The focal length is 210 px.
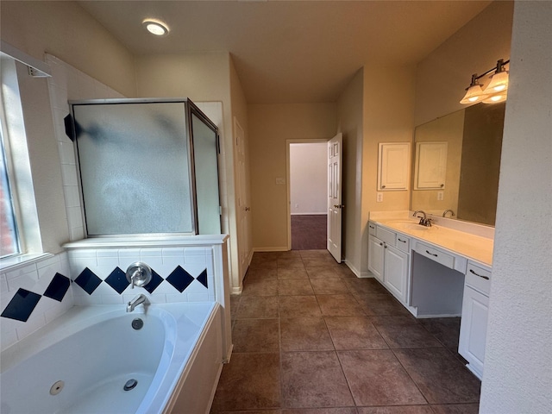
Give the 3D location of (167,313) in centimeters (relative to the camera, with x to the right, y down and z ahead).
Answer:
(-67, 66, 130)

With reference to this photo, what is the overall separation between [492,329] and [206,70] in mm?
2837

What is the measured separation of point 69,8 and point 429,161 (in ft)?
11.2

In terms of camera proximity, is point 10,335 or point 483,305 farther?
point 483,305

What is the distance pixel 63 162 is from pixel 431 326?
3.08 metres

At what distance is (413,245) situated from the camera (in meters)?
1.92

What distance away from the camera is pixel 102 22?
5.78 feet

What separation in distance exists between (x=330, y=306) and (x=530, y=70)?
2.14 meters

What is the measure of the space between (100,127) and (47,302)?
1097 millimetres

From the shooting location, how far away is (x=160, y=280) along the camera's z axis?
4.54 ft

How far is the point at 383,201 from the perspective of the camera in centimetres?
271

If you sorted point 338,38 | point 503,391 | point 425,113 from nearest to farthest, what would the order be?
1. point 503,391
2. point 338,38
3. point 425,113

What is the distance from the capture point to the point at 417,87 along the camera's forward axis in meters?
2.53

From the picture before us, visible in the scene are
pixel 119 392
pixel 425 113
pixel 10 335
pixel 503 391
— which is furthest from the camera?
pixel 425 113

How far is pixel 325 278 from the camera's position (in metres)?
2.84

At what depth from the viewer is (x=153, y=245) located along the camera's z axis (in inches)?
52.8

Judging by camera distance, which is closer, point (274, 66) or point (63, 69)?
point (63, 69)

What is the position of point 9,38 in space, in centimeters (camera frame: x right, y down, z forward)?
(-135, -86, 107)

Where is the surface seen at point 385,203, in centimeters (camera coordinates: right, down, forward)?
(140, -5, 271)

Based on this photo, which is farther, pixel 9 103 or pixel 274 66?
pixel 274 66

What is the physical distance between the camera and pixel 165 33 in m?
1.92

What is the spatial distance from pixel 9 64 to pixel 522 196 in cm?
223

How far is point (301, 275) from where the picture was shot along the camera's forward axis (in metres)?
2.93
